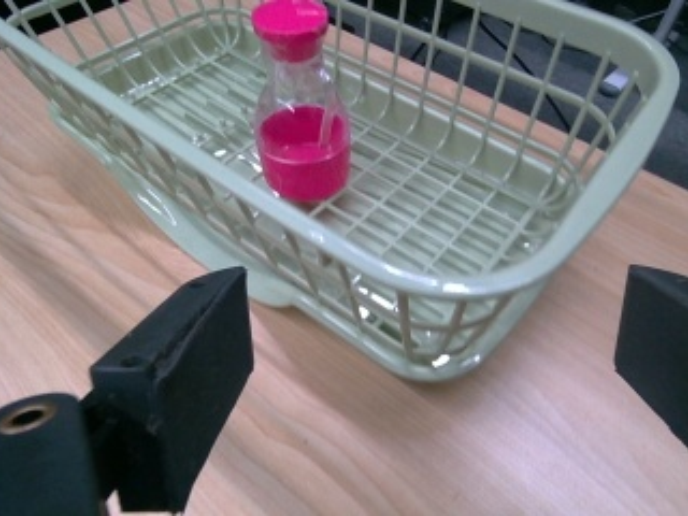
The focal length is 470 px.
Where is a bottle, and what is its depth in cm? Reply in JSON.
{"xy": [302, 102], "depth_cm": 28.4}
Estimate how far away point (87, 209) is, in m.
0.369
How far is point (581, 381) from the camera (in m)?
0.298
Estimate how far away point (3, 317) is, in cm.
31.1
